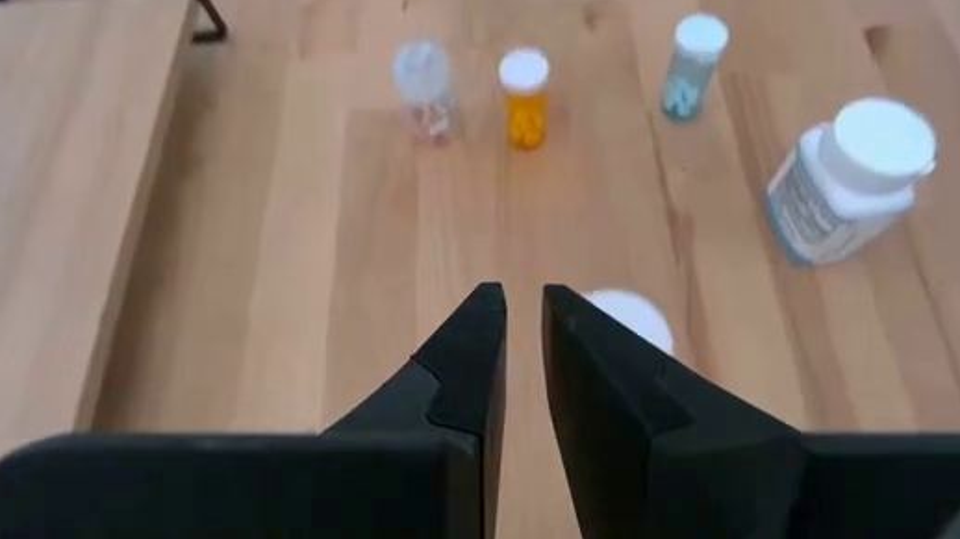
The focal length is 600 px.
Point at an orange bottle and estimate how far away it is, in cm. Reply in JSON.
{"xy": [523, 63], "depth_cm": 31.3}
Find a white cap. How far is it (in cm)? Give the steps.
Pixel: (877, 147)
Endpoints: (877, 99), (877, 193)
Apparent span = 193 - 99 = 94 px
Real span ~ 4.1 cm
Distance = focal length * real span / apparent span = 600 * 4.1 / 94 = 26.2 cm
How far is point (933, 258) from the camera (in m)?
0.30
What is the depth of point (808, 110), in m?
0.35
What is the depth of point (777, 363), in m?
0.29
